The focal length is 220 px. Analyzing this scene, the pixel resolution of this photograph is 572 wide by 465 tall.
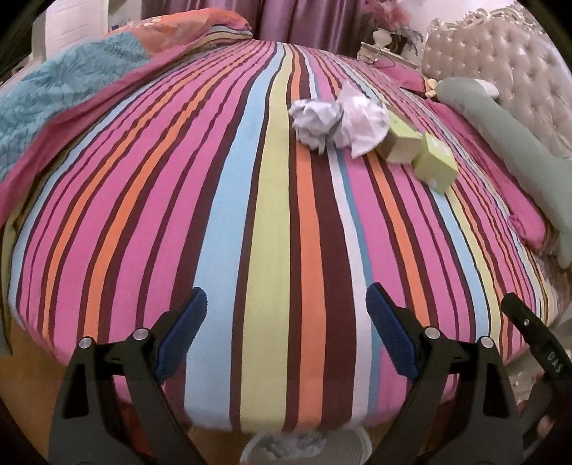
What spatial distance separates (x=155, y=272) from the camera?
143mm

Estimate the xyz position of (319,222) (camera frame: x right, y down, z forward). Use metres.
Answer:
(0.030, -0.009, 0.192)

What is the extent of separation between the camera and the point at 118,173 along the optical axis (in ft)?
0.62

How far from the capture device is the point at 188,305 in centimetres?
8.9

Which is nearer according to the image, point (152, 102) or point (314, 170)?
point (314, 170)

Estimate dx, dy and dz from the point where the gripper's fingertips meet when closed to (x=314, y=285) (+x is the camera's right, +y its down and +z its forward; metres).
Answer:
(0.021, 0.004, 0.028)

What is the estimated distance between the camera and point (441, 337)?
61mm

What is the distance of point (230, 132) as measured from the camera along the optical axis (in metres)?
0.25

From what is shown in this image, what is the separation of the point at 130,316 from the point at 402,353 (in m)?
0.17

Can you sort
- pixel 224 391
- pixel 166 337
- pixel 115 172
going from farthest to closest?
pixel 115 172, pixel 224 391, pixel 166 337

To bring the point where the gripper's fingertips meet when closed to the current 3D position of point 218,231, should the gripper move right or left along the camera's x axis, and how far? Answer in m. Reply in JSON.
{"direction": "left", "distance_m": 0.053}

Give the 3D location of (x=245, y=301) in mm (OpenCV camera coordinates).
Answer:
(-28, 47, 144)

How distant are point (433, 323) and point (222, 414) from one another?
0.603 feet

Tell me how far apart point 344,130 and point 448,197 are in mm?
196

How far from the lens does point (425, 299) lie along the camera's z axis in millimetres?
163

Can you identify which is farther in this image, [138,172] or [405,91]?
[405,91]

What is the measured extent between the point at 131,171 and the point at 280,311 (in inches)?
8.36

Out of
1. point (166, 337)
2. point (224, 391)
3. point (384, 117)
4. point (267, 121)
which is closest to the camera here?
point (166, 337)

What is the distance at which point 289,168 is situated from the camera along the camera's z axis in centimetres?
22.8

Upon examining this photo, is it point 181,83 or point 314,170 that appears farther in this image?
point 181,83

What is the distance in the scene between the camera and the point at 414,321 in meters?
0.07

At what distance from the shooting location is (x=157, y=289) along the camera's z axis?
13.7cm

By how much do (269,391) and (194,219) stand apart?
144mm

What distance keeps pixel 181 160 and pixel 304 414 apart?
0.26m

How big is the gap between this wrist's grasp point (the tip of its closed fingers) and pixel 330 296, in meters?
0.04

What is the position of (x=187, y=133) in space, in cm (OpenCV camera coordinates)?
(-12.4, -12.6, 24.1)

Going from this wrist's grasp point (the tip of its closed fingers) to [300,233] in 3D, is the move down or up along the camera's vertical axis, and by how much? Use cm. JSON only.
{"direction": "up", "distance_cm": 3.5}
